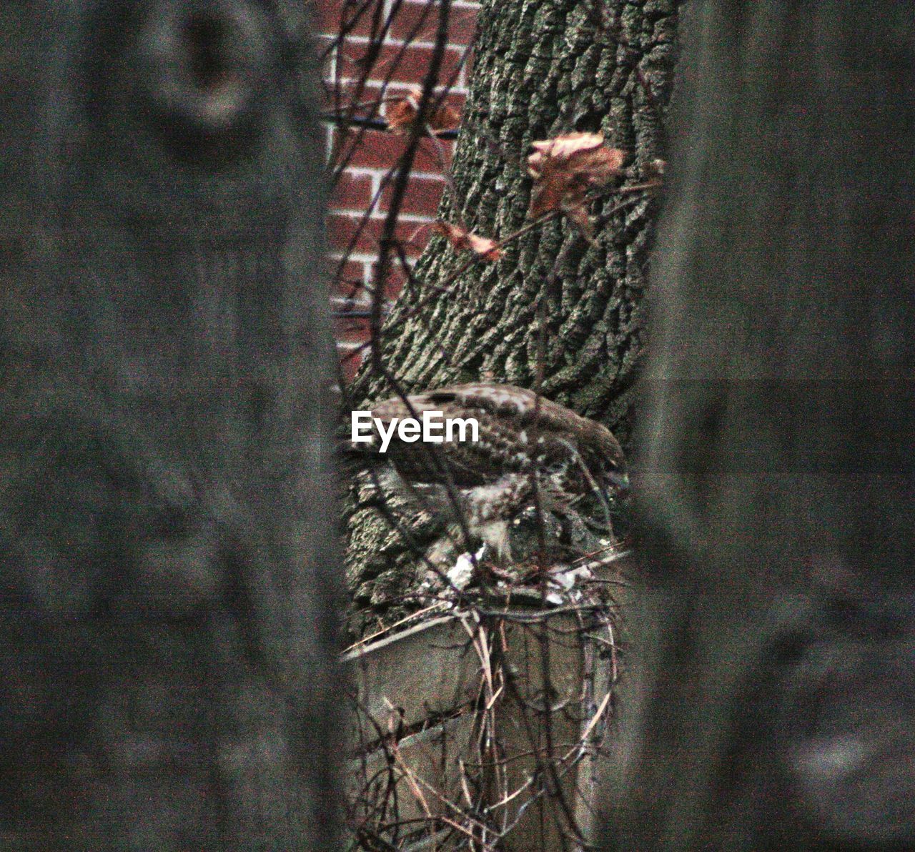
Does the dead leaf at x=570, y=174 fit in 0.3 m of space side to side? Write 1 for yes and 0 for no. 1
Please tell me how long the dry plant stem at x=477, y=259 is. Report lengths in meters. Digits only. 0.39
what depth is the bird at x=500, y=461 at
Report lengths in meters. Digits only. 2.90
